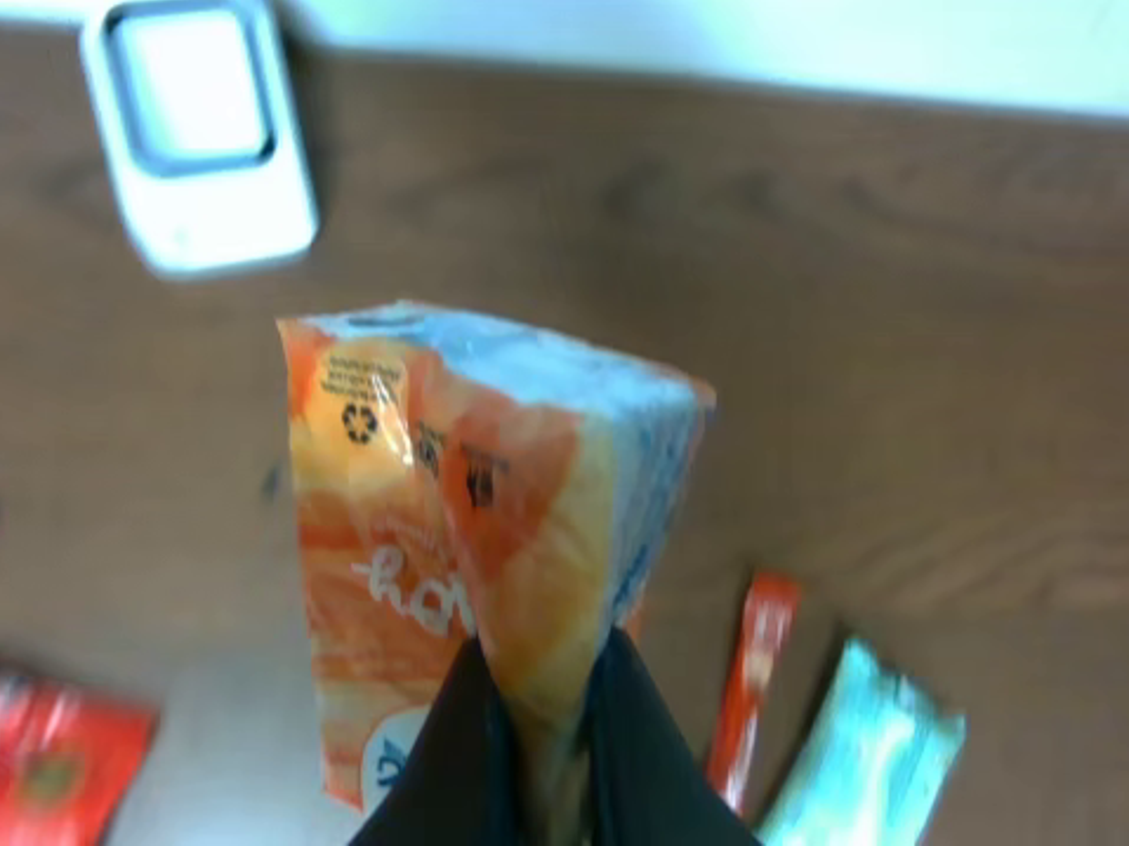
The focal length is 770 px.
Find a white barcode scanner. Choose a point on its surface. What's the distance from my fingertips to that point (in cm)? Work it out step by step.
Where the fingertips would meet: pixel (528, 699), depth ≈ 9.5 cm
White barcode scanner: pixel (189, 83), depth ≈ 38.5 cm
Ahead = object depth - fingertip depth = 38.5 - 9.5 = 29.0 cm
Right of the fingertips ≈ -17.2 cm
Down from the fingertips ≈ -20.4 cm
Total distance = sqrt(ahead^2 + right^2 + down^2) = sqrt(29.0^2 + (-17.2)^2 + (-20.4)^2) = 39.4 cm
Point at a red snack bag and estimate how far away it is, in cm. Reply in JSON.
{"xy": [22, 752], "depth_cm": 36.3}
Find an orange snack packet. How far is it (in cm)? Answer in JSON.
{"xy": [493, 437], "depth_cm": 7.9}
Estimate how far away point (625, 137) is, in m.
0.502
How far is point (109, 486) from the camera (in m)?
0.410
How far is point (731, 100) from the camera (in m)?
0.522
